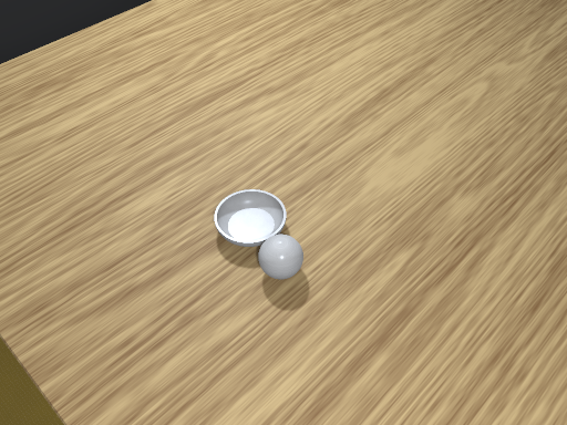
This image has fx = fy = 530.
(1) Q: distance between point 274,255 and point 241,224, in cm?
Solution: 11.1
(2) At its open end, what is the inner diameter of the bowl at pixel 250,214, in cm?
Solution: 9.1
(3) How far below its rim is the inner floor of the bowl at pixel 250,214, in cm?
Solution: 2.1
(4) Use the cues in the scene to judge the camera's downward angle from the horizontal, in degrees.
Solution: 48
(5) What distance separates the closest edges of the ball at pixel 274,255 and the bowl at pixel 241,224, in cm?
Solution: 0.7
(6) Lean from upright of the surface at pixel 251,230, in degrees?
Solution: 90
